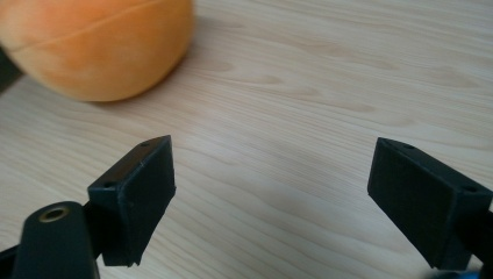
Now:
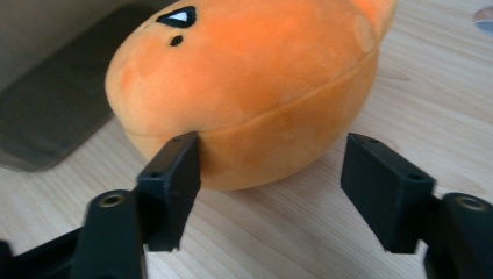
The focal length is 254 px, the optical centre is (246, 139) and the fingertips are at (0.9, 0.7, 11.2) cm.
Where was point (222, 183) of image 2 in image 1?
[87, 69]
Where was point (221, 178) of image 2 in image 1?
[82, 72]
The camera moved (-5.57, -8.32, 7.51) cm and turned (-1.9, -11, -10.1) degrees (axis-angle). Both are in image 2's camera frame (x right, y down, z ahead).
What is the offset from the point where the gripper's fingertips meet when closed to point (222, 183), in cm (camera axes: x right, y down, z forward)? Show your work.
Same point in image 1: (87, 69)
Lens distortion: small
Corrected for the turn = (87, 69) rotated by (1.9, 11, 10.1) degrees = (161, 46)
Disparity in y = 46 - 183 = -137 px
Pixels from centre = 46 - 139 = -93 px
Depth = (focal length × move down - pixels from centre × move ahead) / disparity = (254 × (-8.32) - (-93) × 7.51) / (-137) = (-2113.28 - (-698.43)) / (-137) = -1414.85 / (-137) = 10.3 cm
Right of the camera = (x - centre x) × depth / focal length = (222 - 246) × 10.3 / 254 = -1.0 cm
Down from the camera = (y - centre y) × depth / focal length = (183 - 139) × 10.3 / 254 = 1.8 cm
Offset = (right, down, depth) - fingertips = (-1.0, 1.8, 10.3) - (0.9, 0.7, 11.2) = (-1.9, 1.1, -0.9) cm
Between the fingers? yes
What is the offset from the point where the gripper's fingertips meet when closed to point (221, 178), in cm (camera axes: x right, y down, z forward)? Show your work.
Same point in image 1: (82, 72)
Lens distortion: small
Corrected for the turn = (82, 72) rotated by (1.9, 11, 10.1) degrees = (156, 48)
Disparity in y = 48 - 178 = -130 px
Pixels from centre = 48 - 139 = -91 px
Depth = (focal length × move down - pixels from centre × move ahead) / disparity = (254 × (-8.32) - (-91) × 7.51) / (-130) = (-2113.28 - (-683.41)) / (-130) = -1429.87 / (-130) = 11.0 cm
Right of the camera = (x - centre x) × depth / focal length = (221 - 246) × 11.0 / 254 = -1.1 cm
Down from the camera = (y - centre y) × depth / focal length = (178 - 139) × 11.0 / 254 = 1.7 cm
Offset = (right, down, depth) - fingertips = (-1.1, 1.7, 11.0) - (0.9, 0.7, 11.2) = (-2.0, 1.0, -0.2) cm
Between the fingers? yes
